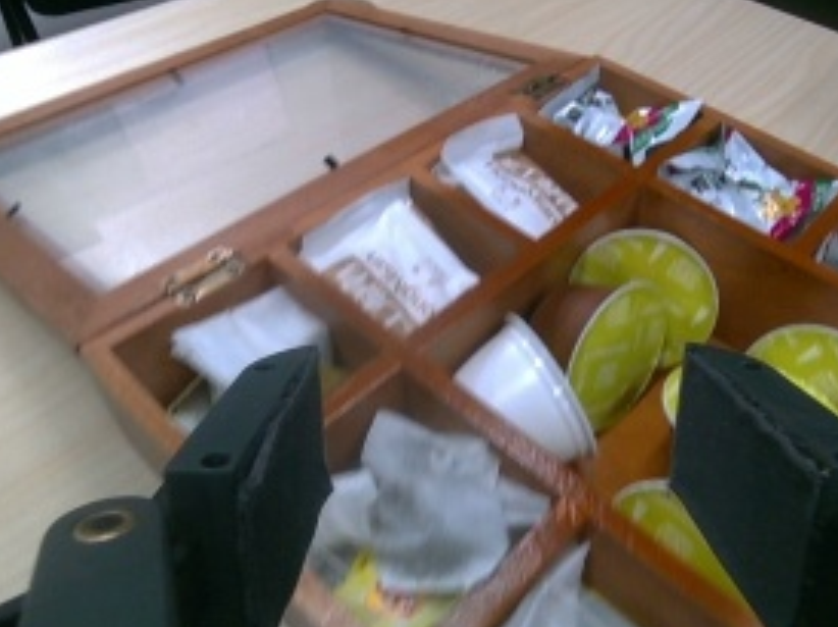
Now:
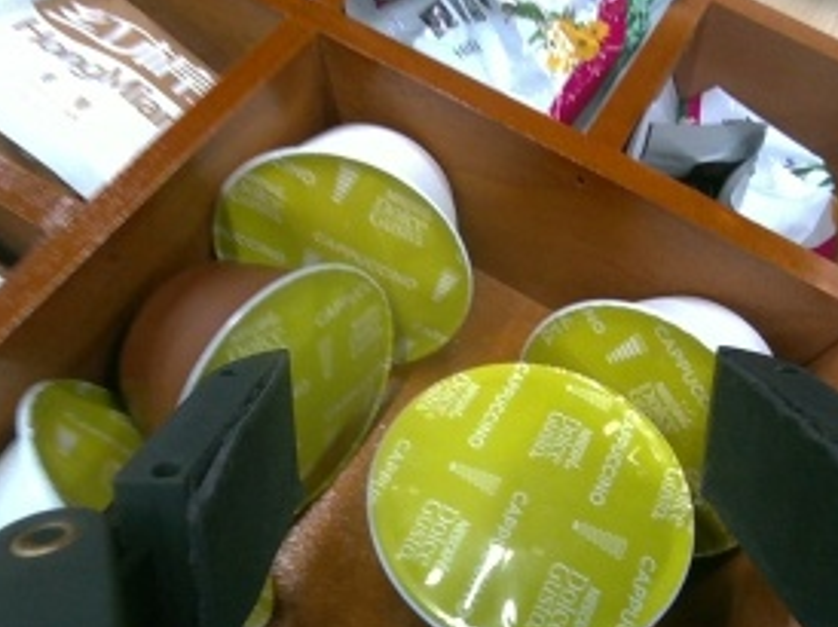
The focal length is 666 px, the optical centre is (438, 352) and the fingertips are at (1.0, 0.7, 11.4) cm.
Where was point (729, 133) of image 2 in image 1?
out of view
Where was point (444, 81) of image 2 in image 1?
[709, 212]
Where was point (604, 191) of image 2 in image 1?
[798, 276]
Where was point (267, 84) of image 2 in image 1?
[612, 204]
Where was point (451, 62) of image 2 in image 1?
[711, 204]
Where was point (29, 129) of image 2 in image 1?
[498, 209]
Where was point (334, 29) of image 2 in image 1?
[651, 181]
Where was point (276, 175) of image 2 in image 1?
[620, 244]
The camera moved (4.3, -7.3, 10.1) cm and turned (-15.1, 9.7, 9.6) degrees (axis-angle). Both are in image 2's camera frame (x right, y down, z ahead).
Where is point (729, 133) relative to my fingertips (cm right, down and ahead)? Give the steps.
Same point in image 1: out of view, so can't triangulate
Estimated depth ~ 12.9 cm
Right of the camera = (x - centre x) * depth / focal length = (729 - 438) * 12.9 / 666 = 5.6 cm
Down from the camera = (y - centre y) * depth / focal length = (133 - 352) * 12.9 / 666 = -4.2 cm
From the fingertips = (right, down, depth) - fingertips = (5.6, -4.2, 12.9) - (1.0, 0.7, 11.4) = (4.6, -4.9, 1.5) cm
Between the fingers? no
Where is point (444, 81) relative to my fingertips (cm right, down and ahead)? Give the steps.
Same point in image 1: (709, 212)
Lens distortion: small
With the camera's turn undone = (709, 212) rotated by (15.1, -9.7, -9.6) degrees = (562, -11)
Shift in x = 562 - 444 = 118 px
Pixels from centre = 562 - 438 = 124 px
Depth = (focal length * move right - pixels from centre * move ahead) / shift = (666 * 4.3 - 124 * 10.1) / 118 = (2863.8 - 1252.4) / 118 = 1611.4 / 118 = 13.7 cm
Right of the camera = (x - centre x) * depth / focal length = (444 - 438) * 13.7 / 666 = 0.1 cm
Down from the camera = (y - centre y) * depth / focal length = (81 - 352) * 13.7 / 666 = -5.6 cm
From the fingertips = (right, down, depth) - fingertips = (0.1, -5.6, 13.7) - (1.0, 0.7, 11.4) = (-0.9, -6.3, 2.3) cm
Between the fingers? no
